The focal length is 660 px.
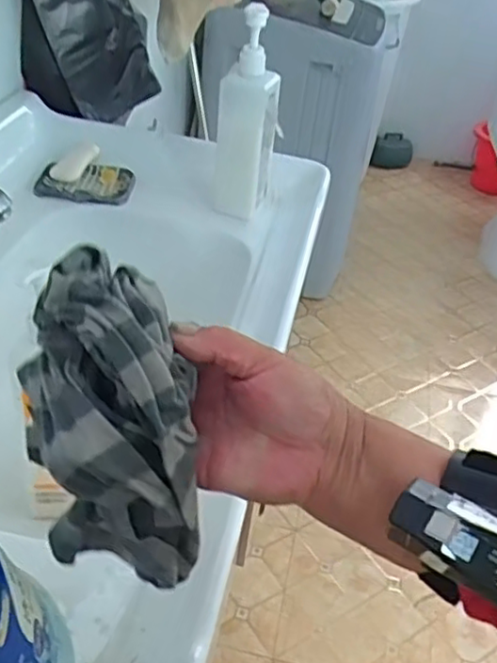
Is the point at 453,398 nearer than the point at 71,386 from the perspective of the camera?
No

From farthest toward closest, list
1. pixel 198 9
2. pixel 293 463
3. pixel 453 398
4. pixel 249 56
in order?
pixel 453 398, pixel 198 9, pixel 249 56, pixel 293 463

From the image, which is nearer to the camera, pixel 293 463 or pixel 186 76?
pixel 293 463

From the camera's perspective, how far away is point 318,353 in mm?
2008

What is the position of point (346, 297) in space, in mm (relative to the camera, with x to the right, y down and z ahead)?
(336, -117, 2267)

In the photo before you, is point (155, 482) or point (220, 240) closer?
point (155, 482)

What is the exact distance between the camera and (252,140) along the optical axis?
814mm

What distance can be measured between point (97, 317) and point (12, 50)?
754 millimetres

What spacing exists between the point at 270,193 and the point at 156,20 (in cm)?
45.5

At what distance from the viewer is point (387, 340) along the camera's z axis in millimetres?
2142

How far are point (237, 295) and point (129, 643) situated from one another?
1.664 feet

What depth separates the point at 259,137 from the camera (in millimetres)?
808

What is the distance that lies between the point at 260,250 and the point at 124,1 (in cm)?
41.6

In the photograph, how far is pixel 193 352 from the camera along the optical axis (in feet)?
1.134

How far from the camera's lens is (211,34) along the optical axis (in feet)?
5.025

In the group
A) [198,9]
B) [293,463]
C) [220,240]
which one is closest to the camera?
[293,463]

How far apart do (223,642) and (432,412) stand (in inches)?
36.77

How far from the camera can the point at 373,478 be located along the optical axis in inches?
13.43

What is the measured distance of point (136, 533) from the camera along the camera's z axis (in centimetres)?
35.3

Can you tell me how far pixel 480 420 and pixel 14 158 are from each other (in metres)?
1.509

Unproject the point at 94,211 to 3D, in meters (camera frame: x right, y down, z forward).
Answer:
(-0.193, -0.150, 0.835)

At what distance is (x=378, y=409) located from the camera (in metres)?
1.919

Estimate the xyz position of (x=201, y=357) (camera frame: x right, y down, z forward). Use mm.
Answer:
(-24, 14, 346)
